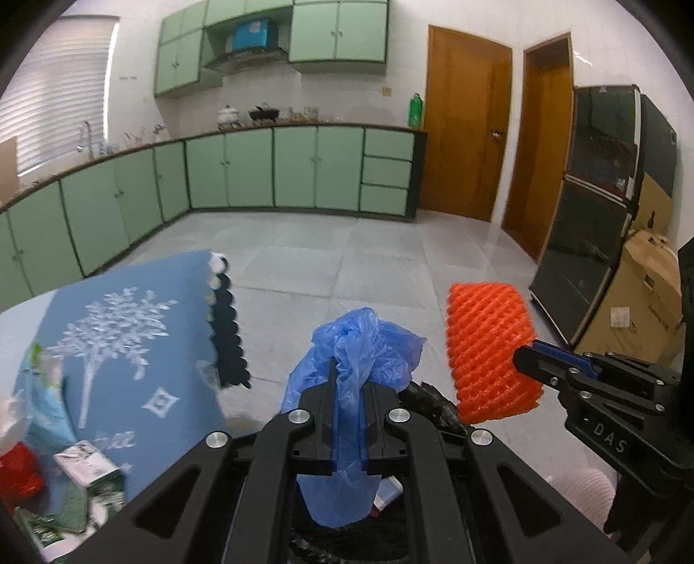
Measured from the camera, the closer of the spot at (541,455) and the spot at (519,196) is the spot at (541,455).
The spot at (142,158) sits 53.8 inches from the camera.
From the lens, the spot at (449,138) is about 80.0 inches away.
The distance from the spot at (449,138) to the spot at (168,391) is 104.6 inches.
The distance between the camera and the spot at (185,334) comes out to 9.0 inches.
